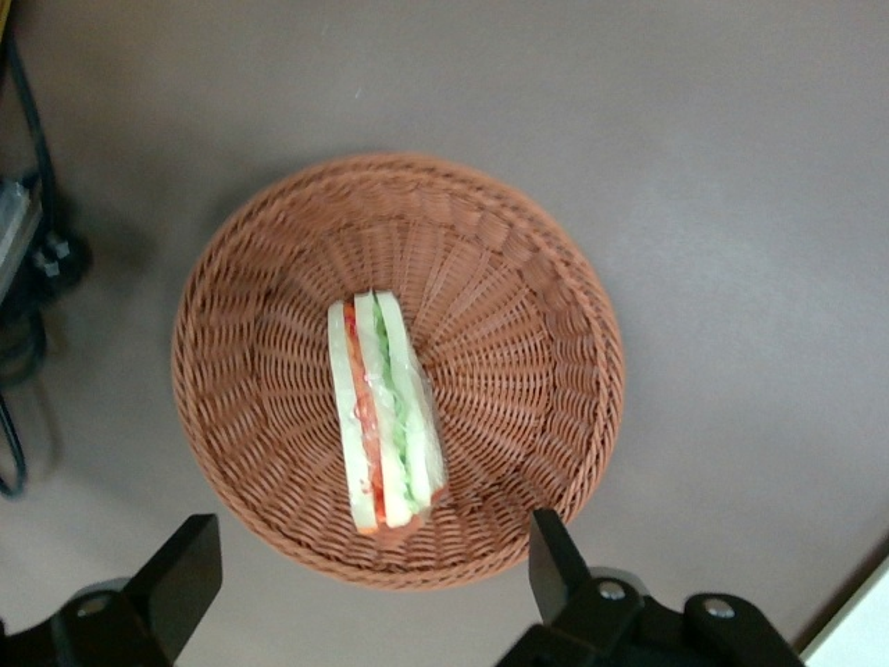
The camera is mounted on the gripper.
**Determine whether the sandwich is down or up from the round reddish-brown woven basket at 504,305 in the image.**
Down.

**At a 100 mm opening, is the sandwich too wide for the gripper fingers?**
No.

